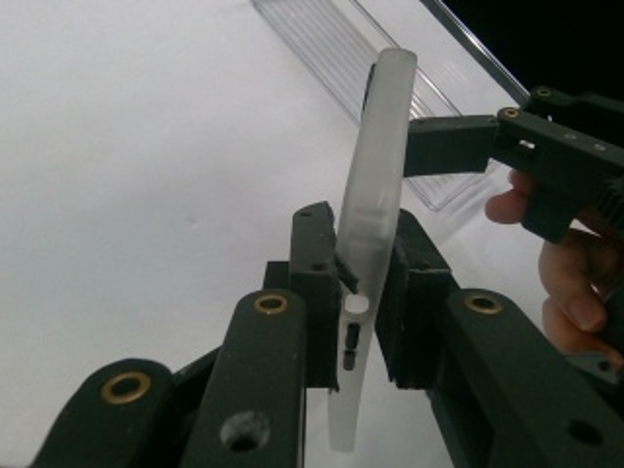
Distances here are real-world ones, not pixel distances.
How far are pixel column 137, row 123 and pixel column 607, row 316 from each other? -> 27.1 cm
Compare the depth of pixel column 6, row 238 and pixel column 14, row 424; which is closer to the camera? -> pixel column 14, row 424
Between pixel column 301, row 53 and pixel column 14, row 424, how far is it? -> 32.2 cm
